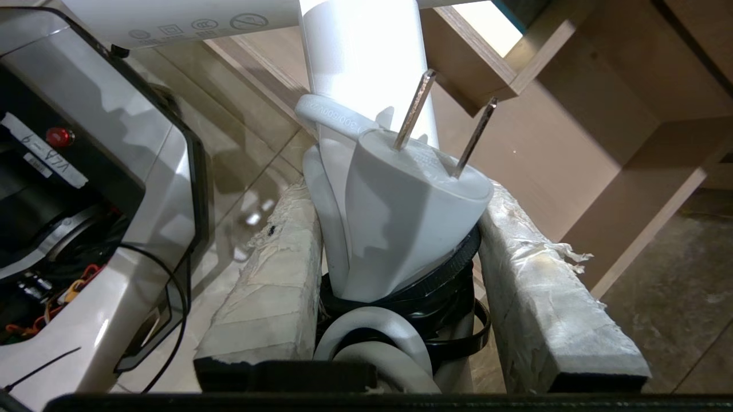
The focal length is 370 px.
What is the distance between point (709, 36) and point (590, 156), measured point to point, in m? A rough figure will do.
0.20 m.
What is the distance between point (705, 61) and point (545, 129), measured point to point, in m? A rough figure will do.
0.19 m.
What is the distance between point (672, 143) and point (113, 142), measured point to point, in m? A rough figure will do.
0.79 m.
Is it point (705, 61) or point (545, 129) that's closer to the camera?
Point (705, 61).
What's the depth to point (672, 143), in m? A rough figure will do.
0.54 m.
